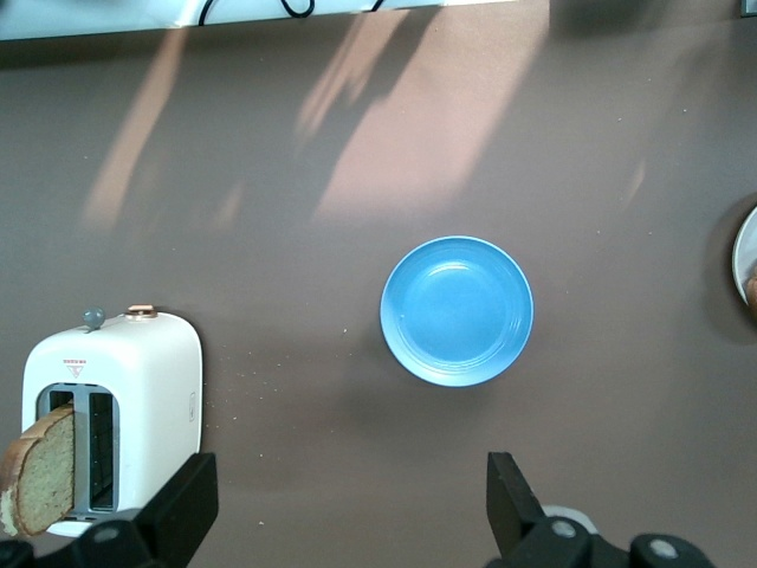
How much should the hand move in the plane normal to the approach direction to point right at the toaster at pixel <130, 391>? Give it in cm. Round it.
It's 25 centimetres to the left and 7 centimetres down in the gripper's frame.
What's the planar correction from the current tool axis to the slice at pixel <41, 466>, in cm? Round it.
To center the slice at pixel <41, 466> on the tool axis, the gripper moves 32 centimetres to the left and 13 centimetres down.
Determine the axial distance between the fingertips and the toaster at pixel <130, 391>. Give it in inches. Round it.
About 12 inches, forward only.
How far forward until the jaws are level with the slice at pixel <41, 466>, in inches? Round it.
Approximately 10 inches.
